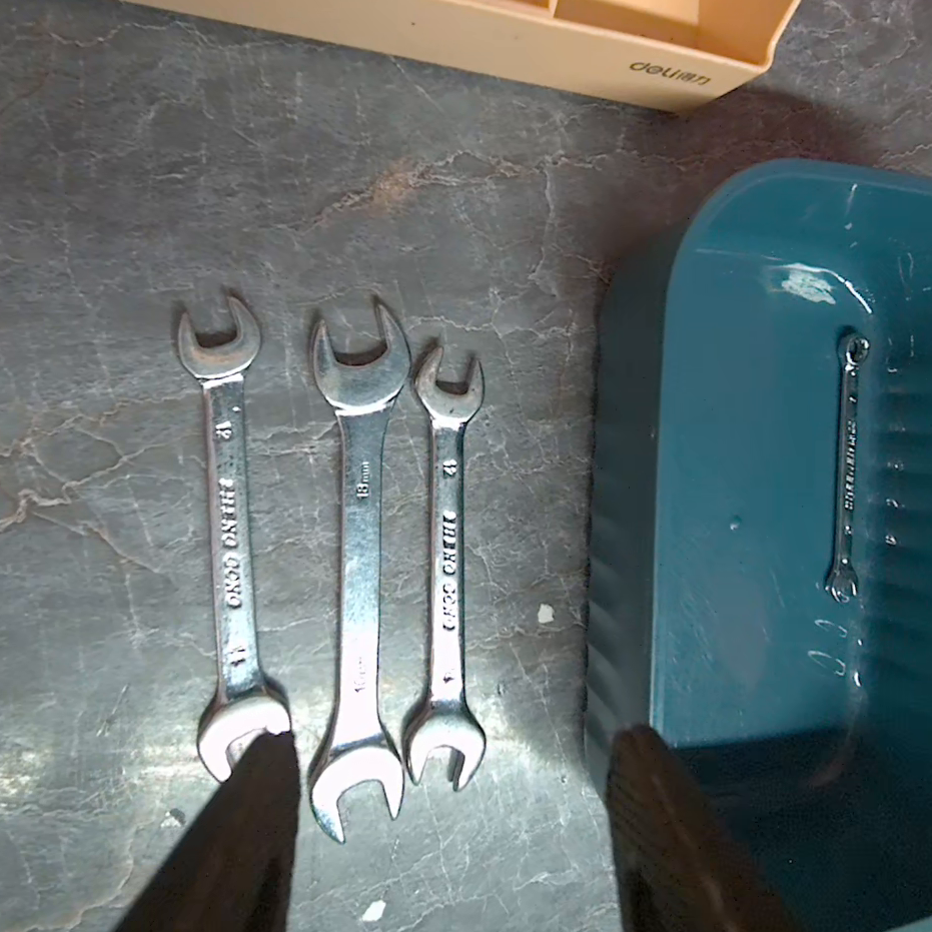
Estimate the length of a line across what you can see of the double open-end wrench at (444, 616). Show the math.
Actual span ≈ 12.4 cm
Edge pixels: (444, 387), (444, 750)
Span in pixels = 750 − 387 = 363 px
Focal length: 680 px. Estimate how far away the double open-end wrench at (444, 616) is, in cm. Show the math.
Distance = focal length × actual span / span in pixels = 680 × 12.4 / 363 = 23.2 cm
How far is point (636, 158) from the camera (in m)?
0.272
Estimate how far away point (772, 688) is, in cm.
29.2
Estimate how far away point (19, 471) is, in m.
0.209
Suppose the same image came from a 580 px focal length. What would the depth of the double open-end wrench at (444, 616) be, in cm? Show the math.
Distance = focal length × actual span / span in pixels = 580 × 12.4 / 363 = 19.8 cm
